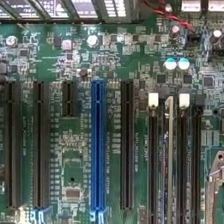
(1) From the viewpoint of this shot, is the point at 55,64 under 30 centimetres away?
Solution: yes
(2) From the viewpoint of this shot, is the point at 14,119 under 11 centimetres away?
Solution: no
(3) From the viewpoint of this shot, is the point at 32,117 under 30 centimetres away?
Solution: yes
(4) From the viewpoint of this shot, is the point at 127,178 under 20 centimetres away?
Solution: no
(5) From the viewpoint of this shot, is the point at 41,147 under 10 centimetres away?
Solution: no
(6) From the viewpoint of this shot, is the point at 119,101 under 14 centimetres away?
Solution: no
